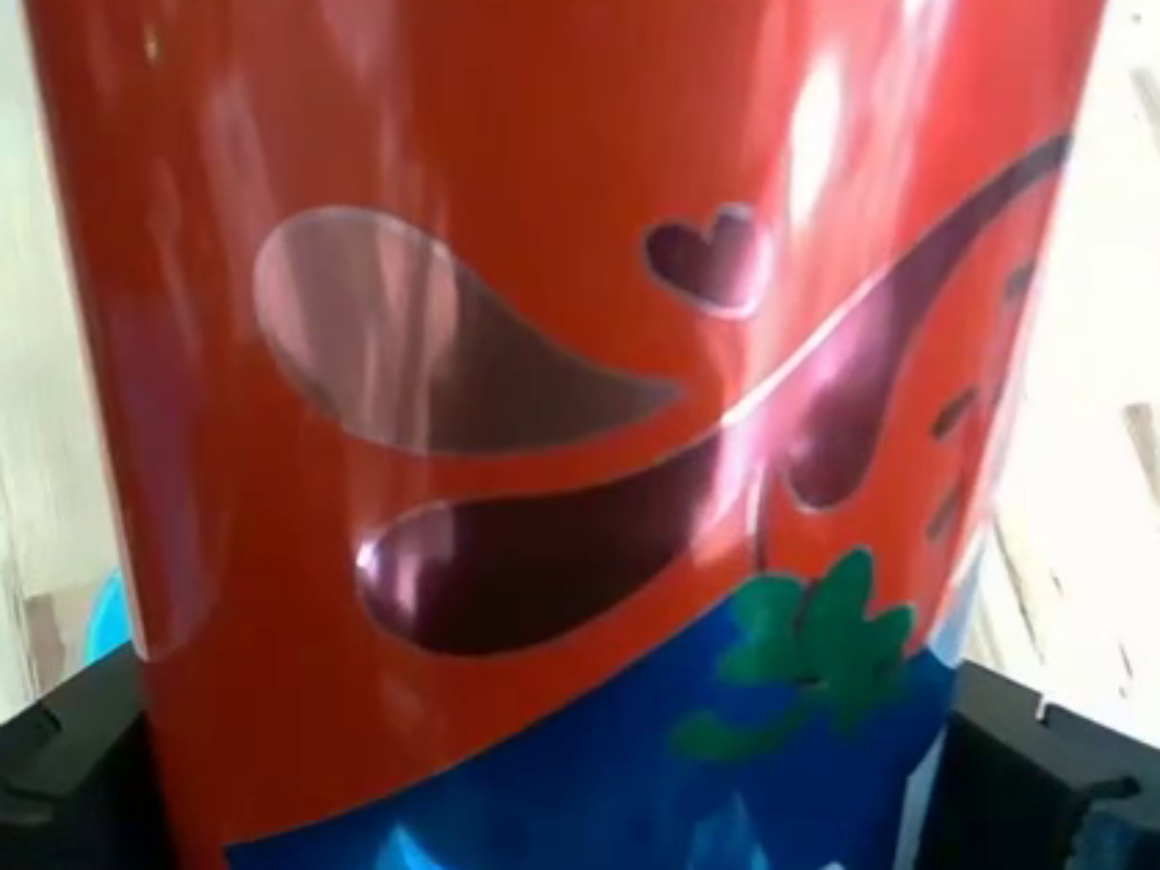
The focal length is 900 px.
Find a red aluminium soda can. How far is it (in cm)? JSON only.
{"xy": [556, 255], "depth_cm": 5.1}
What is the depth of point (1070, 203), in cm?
30.8
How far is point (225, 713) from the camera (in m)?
0.063
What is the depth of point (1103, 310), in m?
0.302
